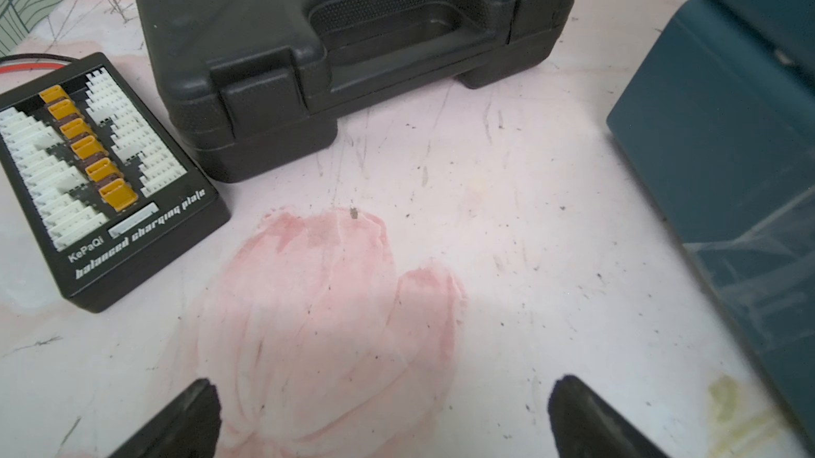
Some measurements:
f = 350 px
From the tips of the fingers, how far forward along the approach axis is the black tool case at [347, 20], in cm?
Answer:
That'd be 14.8 centimeters.
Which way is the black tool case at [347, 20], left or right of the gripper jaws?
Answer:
Left, I think.
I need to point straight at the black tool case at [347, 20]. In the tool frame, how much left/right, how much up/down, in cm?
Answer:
To center the black tool case at [347, 20] on the tool axis, the gripper moves 2.1 centimeters to the left and 8.3 centimeters up.
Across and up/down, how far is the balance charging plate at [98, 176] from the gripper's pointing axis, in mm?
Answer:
The sideways and vertical offset from the gripper's axis to the balance charging plate at [98, 176] is 134 millimeters to the left and 23 millimeters up.
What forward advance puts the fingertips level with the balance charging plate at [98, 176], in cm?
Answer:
The balance charging plate at [98, 176]: 8.8 centimeters.
